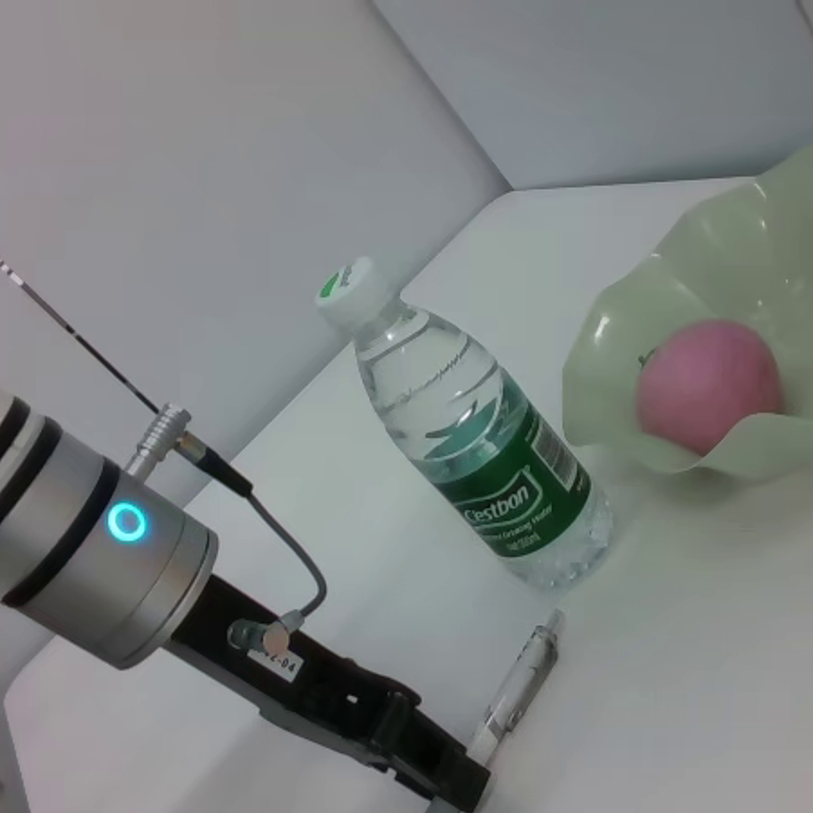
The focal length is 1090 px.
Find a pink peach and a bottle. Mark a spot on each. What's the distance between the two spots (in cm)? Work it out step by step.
Pink peach: pixel (714, 386), depth ≈ 47.5 cm
Bottle: pixel (473, 444), depth ≈ 47.2 cm
Gap across the image ≈ 10.8 cm
Depth gap = 47.5 - 47.2 = 0.3 cm
Distance = √(gap across the image² + depth gap²) = √(10.8² + 0.3²) = 10.8 cm
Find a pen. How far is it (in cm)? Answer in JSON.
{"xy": [521, 678], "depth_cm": 47.5}
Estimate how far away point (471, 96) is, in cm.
90.9
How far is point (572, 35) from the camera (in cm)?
74.4
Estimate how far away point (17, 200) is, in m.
0.831
